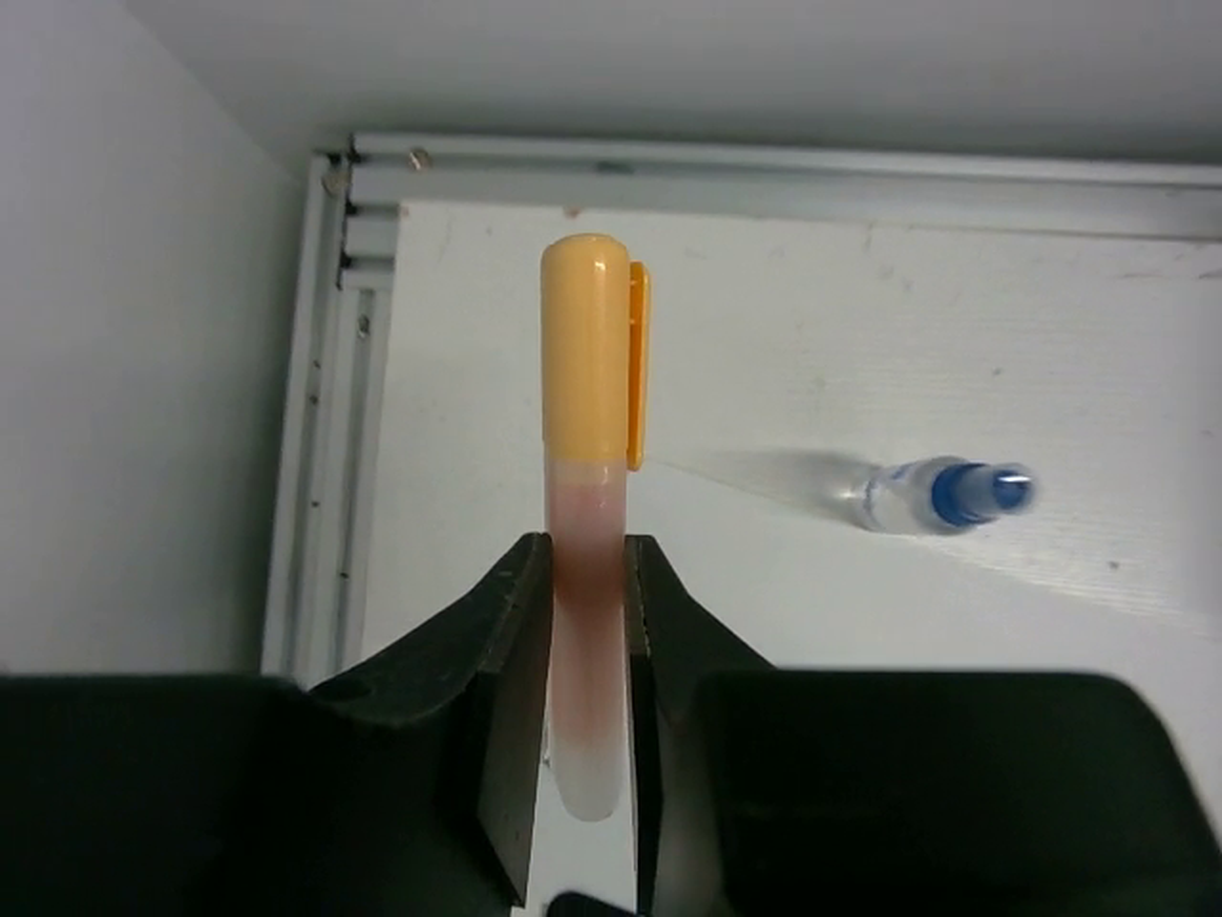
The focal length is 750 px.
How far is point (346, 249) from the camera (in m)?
0.398
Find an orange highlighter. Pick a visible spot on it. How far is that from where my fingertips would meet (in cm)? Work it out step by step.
Where the fingertips would meet: at (586, 551), depth ≈ 14.9 cm
Orange highlighter: at (596, 291), depth ≈ 12.8 cm
Ahead = object depth - fingertip depth = 12.8 - 14.9 = -2.1 cm
Right of the fingertips ≈ 0.3 cm
Down from the fingertips ≈ -4.7 cm
Straight-line distance = √(ahead² + right² + down²) = √((-2.1)² + 0.3² + (-4.7)²) = 5.2 cm
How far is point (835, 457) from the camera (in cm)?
36.3
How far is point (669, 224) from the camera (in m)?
0.375
